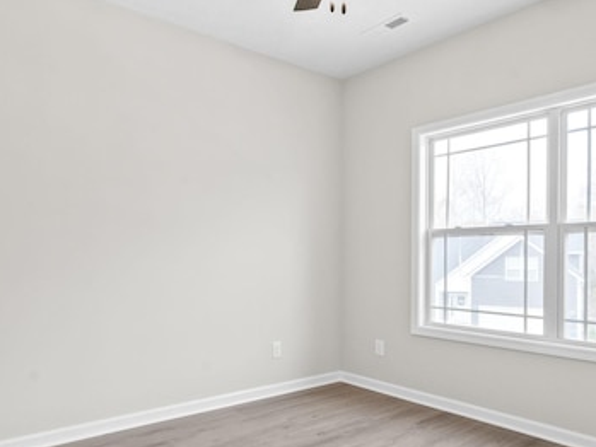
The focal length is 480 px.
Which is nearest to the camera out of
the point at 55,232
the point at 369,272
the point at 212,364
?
the point at 55,232

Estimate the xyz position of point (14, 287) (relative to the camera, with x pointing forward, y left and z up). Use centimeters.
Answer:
(269, 168, -38)

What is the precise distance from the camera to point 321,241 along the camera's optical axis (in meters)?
4.43

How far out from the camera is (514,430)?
10.5 feet

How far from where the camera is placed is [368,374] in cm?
426

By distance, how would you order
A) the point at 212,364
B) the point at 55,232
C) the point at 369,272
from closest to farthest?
the point at 55,232 → the point at 212,364 → the point at 369,272

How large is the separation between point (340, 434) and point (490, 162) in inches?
88.9

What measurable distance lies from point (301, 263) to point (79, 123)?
214cm

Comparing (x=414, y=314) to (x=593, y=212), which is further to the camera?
(x=414, y=314)

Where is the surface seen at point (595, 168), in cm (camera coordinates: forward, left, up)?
(313, -185, 34)

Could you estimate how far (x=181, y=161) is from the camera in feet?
11.4

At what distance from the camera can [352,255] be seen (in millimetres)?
4498

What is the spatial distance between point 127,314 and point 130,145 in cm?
116

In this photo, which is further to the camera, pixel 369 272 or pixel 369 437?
pixel 369 272

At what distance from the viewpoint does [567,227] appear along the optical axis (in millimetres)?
3188

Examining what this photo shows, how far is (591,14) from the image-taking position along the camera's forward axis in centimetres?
309

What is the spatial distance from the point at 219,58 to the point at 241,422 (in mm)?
2738

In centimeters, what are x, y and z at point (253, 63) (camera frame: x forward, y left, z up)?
(400, 38, 131)

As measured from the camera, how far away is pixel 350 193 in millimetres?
4557

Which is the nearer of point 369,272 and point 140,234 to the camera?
point 140,234

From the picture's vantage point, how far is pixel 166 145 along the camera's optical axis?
3.41 meters

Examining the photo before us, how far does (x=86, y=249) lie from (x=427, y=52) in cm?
300

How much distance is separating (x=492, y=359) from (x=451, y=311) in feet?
1.68
